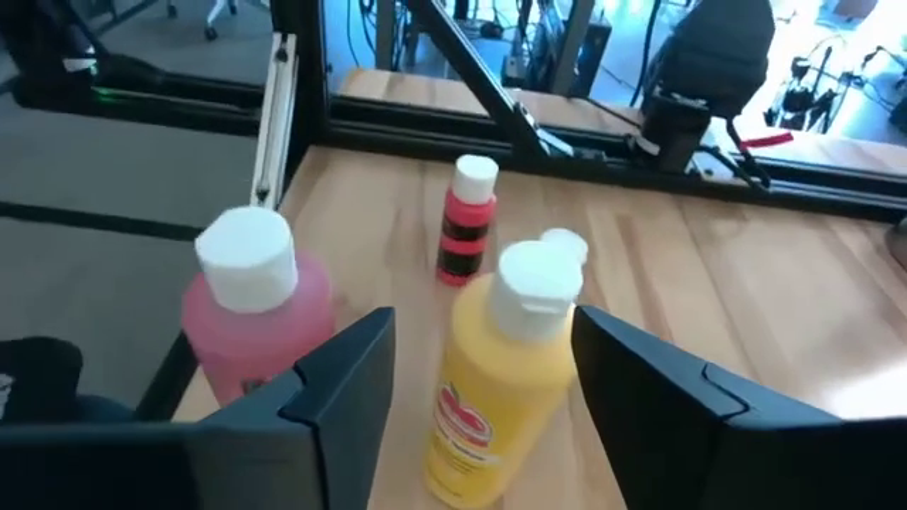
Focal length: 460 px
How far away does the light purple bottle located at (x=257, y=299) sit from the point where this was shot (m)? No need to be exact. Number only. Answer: 0.14
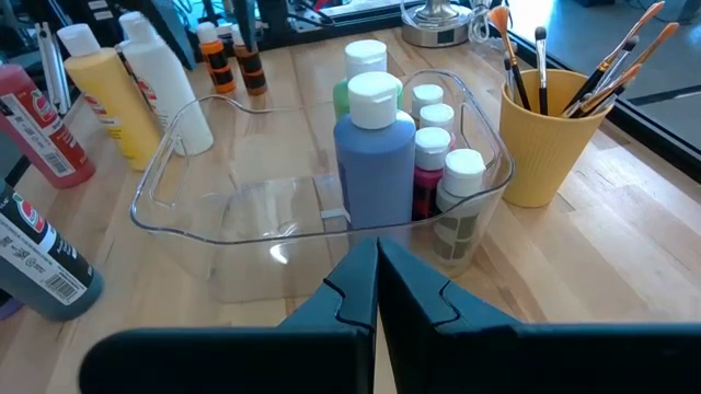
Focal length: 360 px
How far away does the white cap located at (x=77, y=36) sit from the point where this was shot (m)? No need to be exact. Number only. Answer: 0.34
